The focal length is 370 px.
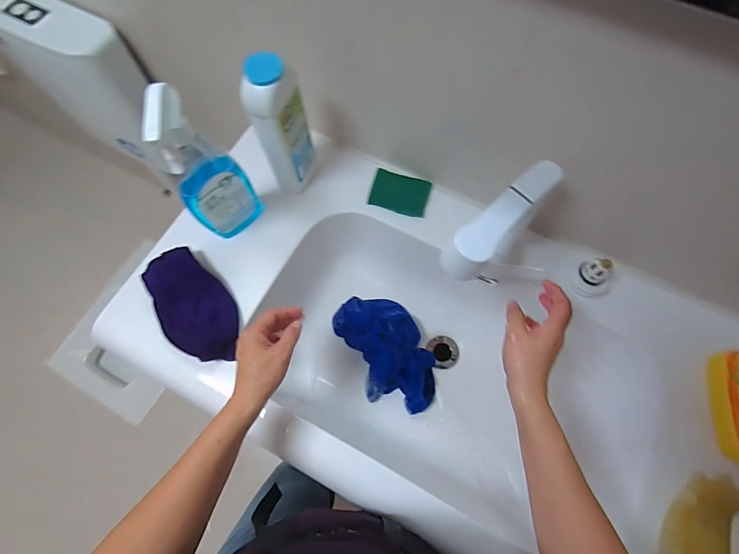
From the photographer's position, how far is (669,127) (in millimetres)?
473

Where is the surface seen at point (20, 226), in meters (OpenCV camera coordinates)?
(-1.596, -0.232, 1.692)

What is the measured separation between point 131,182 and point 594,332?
2.117m

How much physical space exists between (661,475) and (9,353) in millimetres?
2261

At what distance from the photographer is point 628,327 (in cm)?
56.4

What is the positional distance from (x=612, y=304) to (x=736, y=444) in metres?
0.217

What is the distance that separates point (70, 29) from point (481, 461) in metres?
1.043

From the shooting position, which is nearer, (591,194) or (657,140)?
(657,140)

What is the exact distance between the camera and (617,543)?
1.177 feet

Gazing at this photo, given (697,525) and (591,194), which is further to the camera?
(591,194)

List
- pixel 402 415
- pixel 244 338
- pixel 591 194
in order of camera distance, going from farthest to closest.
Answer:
pixel 402 415 > pixel 591 194 > pixel 244 338

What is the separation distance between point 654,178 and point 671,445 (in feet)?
1.201

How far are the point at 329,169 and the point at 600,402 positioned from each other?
1.912 feet

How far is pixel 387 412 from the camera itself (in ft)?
2.055

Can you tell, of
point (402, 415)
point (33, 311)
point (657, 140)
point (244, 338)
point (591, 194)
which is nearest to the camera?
point (244, 338)

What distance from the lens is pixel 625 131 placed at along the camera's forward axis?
50.7 centimetres

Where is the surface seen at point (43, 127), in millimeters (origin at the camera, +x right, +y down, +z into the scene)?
(-1435, -659, 1630)

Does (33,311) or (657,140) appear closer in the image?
(657,140)

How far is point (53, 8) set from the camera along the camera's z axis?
0.677m

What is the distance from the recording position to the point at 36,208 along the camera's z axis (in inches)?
67.52

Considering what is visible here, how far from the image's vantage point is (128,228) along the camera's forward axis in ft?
6.247

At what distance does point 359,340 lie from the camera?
65.2cm

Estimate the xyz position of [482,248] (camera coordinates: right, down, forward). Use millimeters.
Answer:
(109, -28, 359)
